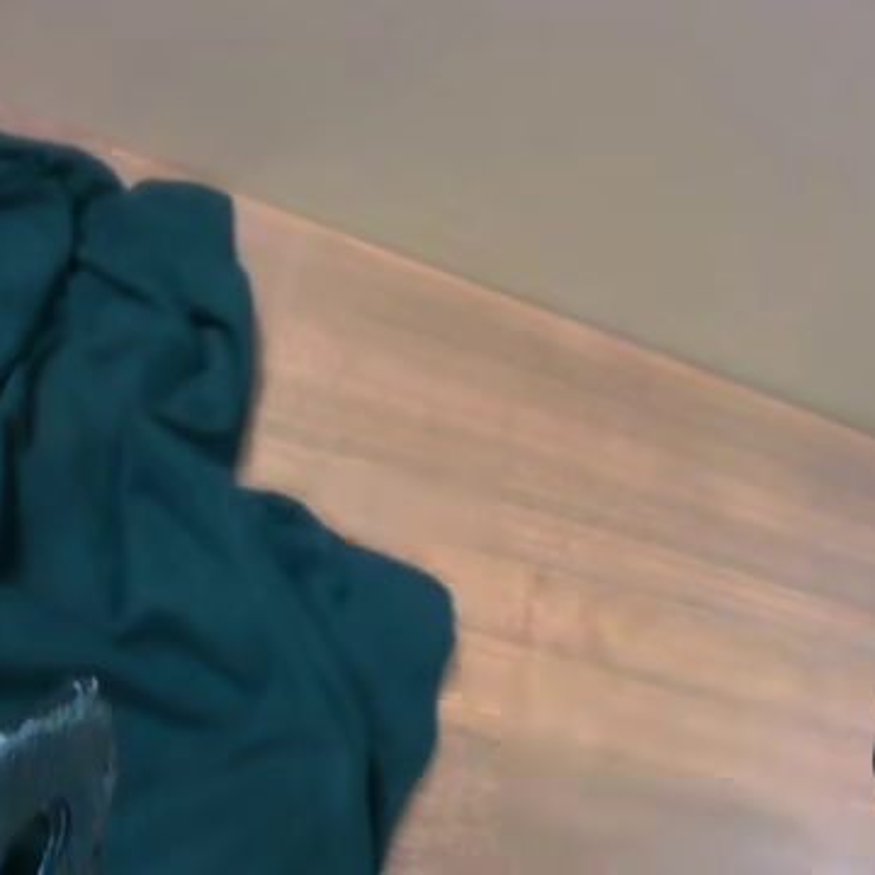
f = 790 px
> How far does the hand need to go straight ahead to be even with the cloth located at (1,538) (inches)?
7.0 inches
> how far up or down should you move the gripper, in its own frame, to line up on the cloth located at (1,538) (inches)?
3.6 inches down
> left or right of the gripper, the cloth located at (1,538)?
Left
